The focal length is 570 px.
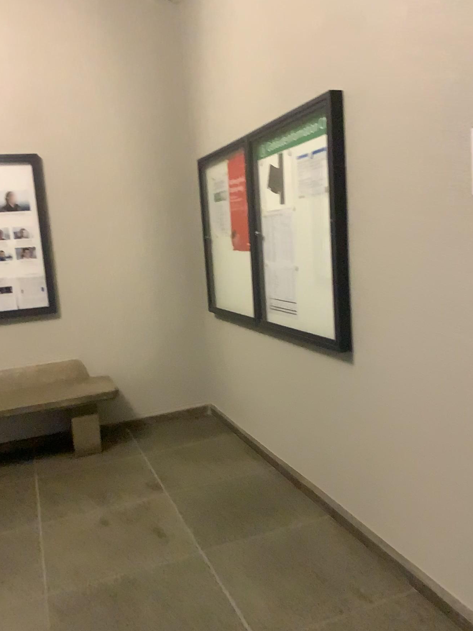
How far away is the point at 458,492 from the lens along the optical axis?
6.60 ft

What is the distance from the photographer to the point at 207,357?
15.3 ft

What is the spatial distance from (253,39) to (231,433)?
2.63 m

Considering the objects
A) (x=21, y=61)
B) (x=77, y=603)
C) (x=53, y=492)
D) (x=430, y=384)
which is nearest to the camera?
(x=430, y=384)

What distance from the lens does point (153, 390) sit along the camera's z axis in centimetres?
454

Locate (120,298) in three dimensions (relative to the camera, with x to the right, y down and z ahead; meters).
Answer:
(-0.88, -0.13, 4.38)

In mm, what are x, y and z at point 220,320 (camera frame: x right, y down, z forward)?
(-118, 35, 4294)

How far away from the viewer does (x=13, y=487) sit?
353 centimetres

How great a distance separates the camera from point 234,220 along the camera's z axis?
3688 millimetres

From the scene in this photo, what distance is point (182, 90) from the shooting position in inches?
172

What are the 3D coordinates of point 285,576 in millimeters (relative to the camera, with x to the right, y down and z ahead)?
(205, 1095, 2415)

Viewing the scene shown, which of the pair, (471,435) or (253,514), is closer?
(471,435)

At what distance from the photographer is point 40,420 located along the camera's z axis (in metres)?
3.91

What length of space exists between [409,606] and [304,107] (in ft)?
7.15

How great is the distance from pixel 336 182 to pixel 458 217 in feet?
2.27

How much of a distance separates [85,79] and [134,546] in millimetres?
3171

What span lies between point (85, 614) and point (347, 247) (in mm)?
1837

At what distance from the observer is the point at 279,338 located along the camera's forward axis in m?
3.35

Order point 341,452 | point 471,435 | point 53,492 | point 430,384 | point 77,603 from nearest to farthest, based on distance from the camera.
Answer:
point 471,435 → point 430,384 → point 77,603 → point 341,452 → point 53,492

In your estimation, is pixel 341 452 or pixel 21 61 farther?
pixel 21 61

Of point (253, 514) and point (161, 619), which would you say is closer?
point (161, 619)

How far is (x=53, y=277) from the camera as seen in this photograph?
416cm

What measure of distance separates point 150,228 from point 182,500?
2.11 meters
